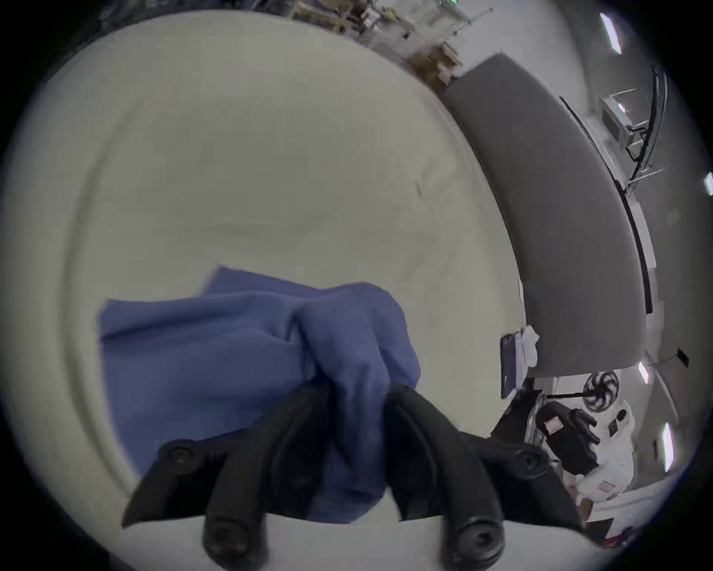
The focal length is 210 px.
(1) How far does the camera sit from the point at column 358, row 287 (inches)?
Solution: 9.1
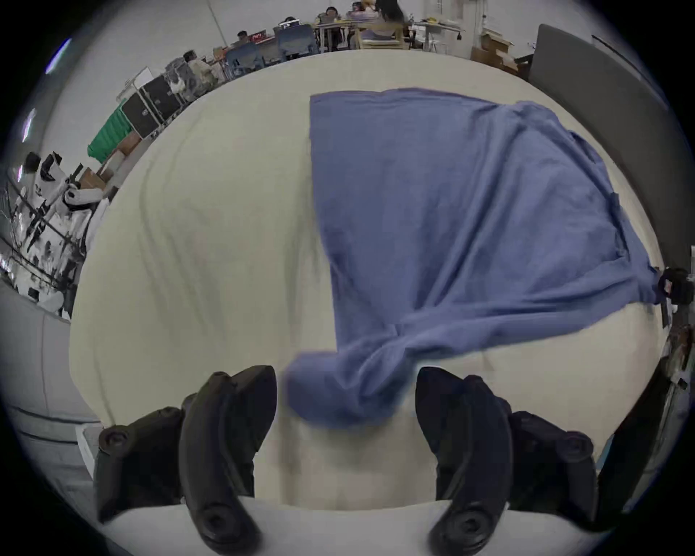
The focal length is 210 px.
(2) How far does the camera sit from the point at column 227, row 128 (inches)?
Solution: 12.2
